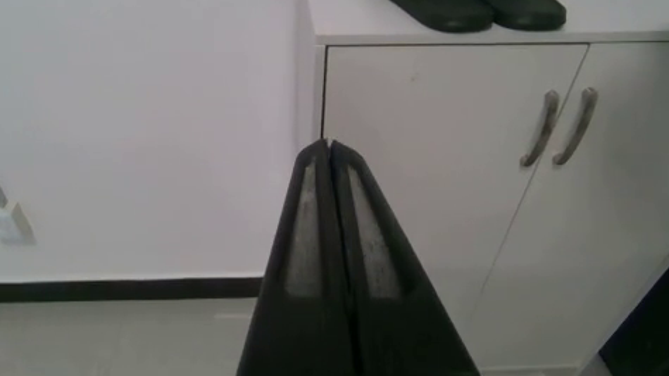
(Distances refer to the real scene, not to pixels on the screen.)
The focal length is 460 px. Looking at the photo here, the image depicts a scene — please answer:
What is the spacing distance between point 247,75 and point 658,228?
568 millimetres

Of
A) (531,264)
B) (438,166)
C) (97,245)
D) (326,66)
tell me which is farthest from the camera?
(97,245)

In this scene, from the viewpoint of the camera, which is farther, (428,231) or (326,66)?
(428,231)

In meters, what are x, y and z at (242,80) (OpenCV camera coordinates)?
(-0.136, -0.158, 0.666)

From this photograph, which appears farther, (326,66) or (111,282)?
(111,282)

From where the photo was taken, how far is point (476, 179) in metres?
0.493

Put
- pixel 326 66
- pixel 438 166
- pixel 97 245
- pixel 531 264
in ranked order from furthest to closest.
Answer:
pixel 97 245
pixel 531 264
pixel 438 166
pixel 326 66

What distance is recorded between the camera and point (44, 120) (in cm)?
66.2

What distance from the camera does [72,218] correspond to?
0.789 metres

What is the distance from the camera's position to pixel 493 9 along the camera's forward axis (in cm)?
39.7

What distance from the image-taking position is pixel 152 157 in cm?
72.9

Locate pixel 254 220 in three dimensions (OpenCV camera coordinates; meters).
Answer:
(-0.150, 0.060, 0.845)

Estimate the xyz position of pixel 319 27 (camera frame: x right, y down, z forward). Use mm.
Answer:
(-13, -131, 372)

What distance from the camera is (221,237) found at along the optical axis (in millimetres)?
862

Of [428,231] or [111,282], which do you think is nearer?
[428,231]

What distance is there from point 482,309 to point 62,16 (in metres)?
0.695

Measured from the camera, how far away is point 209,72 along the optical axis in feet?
2.140

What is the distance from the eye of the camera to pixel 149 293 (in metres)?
0.925

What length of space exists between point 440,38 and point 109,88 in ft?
1.617

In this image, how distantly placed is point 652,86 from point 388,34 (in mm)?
268

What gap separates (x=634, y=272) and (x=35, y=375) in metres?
1.002

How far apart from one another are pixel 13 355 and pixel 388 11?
0.927 meters

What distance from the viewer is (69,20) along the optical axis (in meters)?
0.579
